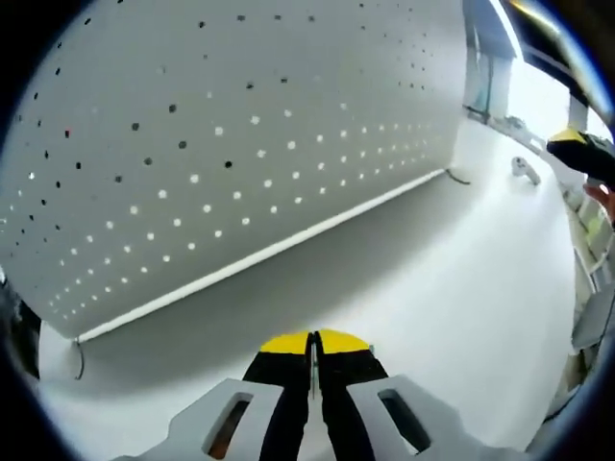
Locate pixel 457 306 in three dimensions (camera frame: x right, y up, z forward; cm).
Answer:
(13.4, -6.5, 14.1)

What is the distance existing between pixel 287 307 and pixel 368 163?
0.535 feet

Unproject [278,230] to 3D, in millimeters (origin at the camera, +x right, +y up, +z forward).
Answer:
(-30, 4, 191)

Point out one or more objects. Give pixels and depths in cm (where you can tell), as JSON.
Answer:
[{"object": "thin greenish hook", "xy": [312, 357]}, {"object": "white tabletop", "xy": [461, 289], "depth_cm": 15.3}, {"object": "pegboard", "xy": [240, 125], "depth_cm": 11.6}]

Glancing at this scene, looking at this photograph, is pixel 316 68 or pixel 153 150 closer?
pixel 153 150

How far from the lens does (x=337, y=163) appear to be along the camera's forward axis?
0.18 metres

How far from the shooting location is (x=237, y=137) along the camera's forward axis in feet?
0.39

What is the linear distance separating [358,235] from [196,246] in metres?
0.16

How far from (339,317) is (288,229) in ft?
0.31

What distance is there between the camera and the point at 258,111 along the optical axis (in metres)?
0.12

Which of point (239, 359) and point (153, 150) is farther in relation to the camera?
point (239, 359)

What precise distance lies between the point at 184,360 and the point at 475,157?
0.70 m

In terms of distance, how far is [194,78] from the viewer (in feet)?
0.26

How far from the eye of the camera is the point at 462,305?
14.1cm

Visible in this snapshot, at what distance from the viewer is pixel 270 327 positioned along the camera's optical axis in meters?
0.15

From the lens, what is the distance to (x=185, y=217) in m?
0.13

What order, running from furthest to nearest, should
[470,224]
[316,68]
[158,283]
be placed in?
1. [470,224]
2. [158,283]
3. [316,68]

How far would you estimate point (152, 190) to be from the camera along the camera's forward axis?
0.10 m
